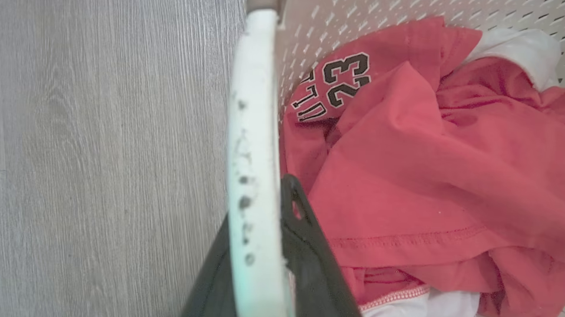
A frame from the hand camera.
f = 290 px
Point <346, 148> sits 15 cm from the camera.
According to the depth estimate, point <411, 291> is 17 cm from the camera.
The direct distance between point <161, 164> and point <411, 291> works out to 31 cm.
